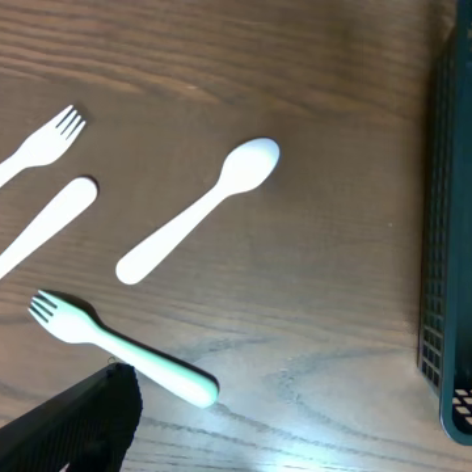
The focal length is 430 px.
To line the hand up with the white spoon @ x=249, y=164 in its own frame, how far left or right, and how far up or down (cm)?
It's 4.0 centimeters to the left and 2.4 centimeters down in the gripper's frame.

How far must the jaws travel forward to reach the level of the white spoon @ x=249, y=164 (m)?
Something like 0.253 meters.

